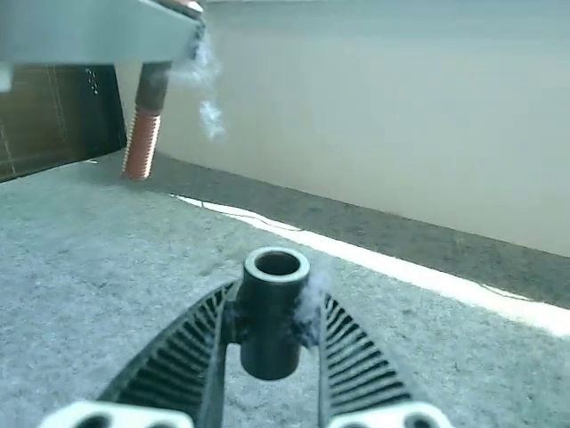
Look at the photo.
**Question:** closer one? the spot at pixel (168, 242) / the spot at pixel (361, 391)
Tell me briefly.
**Answer:** Looks like the spot at pixel (361, 391).

**Question:** need distance the spot at pixel (505, 185) to the spot at pixel (227, 20)
(Unit: cm) Tell me briefly.
**Answer:** Straight line: 40.9 centimetres.

**Question:** Not the pixel distance, the real one: how far is the spot at pixel (321, 317) from the spot at pixel (223, 146)? (Unit: cm) Tell me briefly.
**Answer:** Somewhere around 56.3 centimetres.

